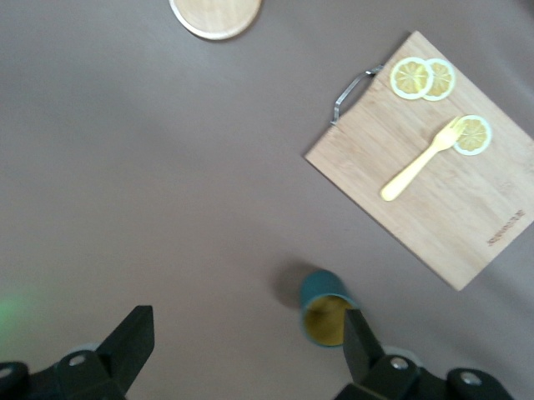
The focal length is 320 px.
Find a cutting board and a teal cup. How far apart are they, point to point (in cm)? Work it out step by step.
Cutting board: at (468, 204), depth ≈ 49.0 cm
Teal cup: at (332, 304), depth ≈ 52.7 cm
Gap in the image plane ≈ 25.9 cm
Depth gap = 52.7 - 49.0 = 3.7 cm
Distance = √(gap in the image plane² + depth gap²) = √(25.9² + 3.7²) = 26.2 cm
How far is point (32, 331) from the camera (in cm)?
55.9
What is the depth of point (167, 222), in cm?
52.3
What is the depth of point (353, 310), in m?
0.14
